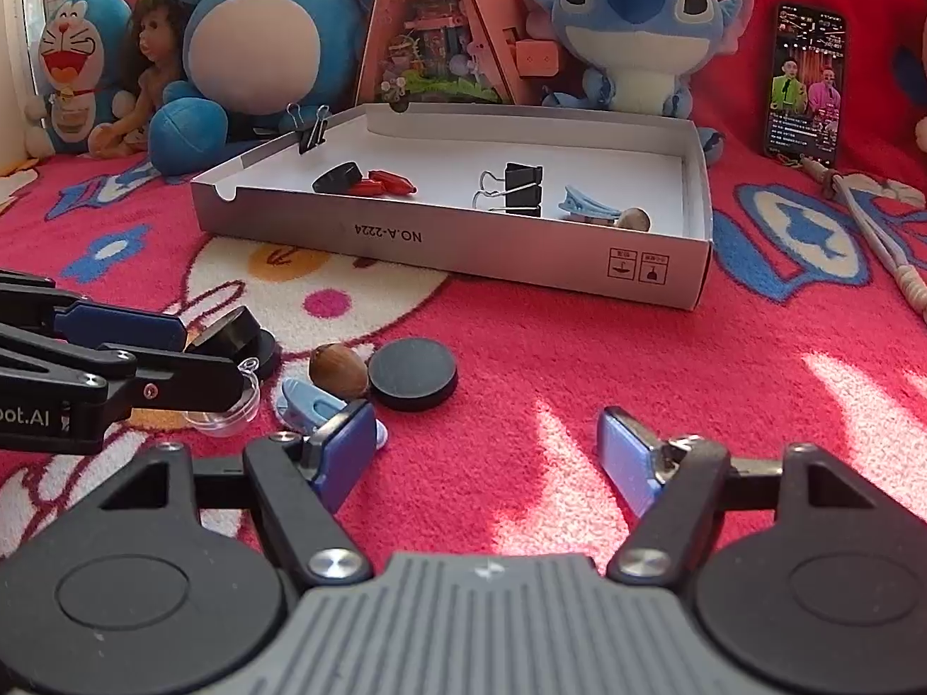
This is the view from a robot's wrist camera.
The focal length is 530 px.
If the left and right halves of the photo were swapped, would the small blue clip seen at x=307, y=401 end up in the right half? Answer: Yes.
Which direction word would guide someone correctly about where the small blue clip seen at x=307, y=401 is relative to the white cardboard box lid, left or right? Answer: Left.
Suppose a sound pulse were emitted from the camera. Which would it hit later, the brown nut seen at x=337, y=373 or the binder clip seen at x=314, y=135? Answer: The binder clip.
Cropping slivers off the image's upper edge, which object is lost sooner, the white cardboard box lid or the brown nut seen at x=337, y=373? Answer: The white cardboard box lid.
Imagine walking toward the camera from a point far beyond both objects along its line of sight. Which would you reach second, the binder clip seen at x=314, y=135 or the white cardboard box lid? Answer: The white cardboard box lid.
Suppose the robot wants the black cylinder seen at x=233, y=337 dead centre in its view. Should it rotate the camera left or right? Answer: Left.
